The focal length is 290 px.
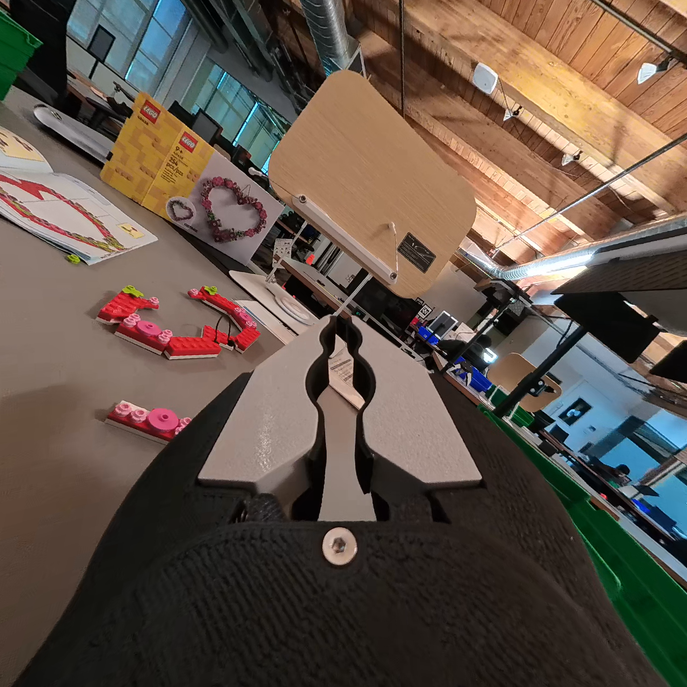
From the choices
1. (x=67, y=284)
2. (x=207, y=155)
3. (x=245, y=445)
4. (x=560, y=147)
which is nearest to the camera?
(x=245, y=445)

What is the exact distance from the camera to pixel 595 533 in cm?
38.2

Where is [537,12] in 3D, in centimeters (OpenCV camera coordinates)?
(163.8, -278.8, 246.6)

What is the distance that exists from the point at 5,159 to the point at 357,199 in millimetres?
415

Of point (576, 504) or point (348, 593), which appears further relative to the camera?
point (576, 504)

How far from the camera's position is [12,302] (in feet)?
0.58

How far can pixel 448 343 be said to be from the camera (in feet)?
12.14

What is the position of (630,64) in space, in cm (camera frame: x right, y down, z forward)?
(227.9, -221.3, 232.5)

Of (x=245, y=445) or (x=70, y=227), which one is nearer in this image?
(x=245, y=445)

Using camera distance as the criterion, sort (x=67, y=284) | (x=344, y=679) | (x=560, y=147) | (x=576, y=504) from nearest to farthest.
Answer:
1. (x=344, y=679)
2. (x=67, y=284)
3. (x=576, y=504)
4. (x=560, y=147)

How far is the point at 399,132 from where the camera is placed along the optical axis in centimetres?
49.2

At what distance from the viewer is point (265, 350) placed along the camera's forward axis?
349 mm

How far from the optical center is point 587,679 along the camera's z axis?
3.7 cm

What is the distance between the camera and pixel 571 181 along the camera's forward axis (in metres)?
3.76

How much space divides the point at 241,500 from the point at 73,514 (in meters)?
0.11

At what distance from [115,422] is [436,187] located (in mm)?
565

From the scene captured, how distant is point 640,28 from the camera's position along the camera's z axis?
6.644 feet

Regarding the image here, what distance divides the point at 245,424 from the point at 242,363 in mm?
227

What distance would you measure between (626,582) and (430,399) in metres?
0.46

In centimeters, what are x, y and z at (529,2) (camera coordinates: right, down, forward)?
(156.1, -285.8, 244.9)

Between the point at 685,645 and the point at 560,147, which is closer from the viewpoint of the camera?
the point at 685,645

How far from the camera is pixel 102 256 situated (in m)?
0.27

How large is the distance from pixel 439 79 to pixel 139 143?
503.8 centimetres
